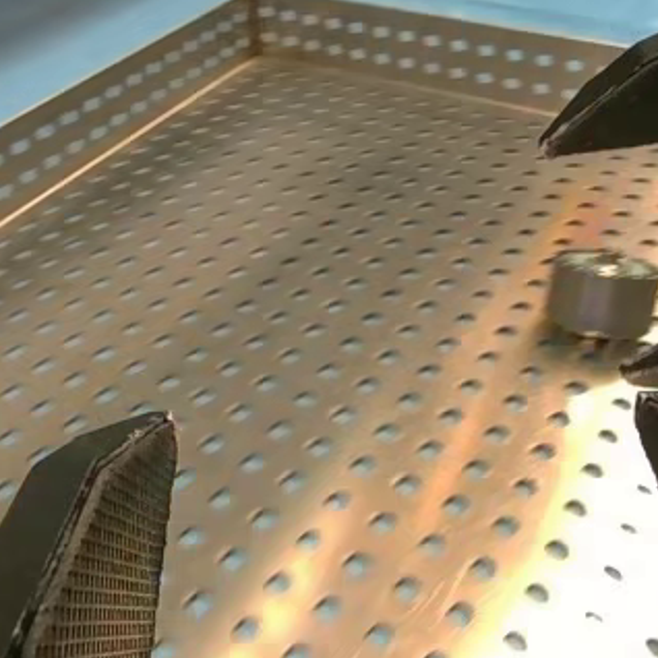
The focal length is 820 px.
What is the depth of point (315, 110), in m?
0.412
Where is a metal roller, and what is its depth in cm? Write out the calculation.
Location: (603, 290)
Edges: (552, 289), (655, 299)
Size in pixels = sqrt((655 - 552)^2 + (299 - 289)^2) = 103 px
Real size ≈ 3.3 cm
Depth = focal length * real size / size in pixels = 820 * 3.3 / 103 = 26.3 cm
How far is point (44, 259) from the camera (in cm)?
32.2
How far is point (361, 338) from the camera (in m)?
0.282
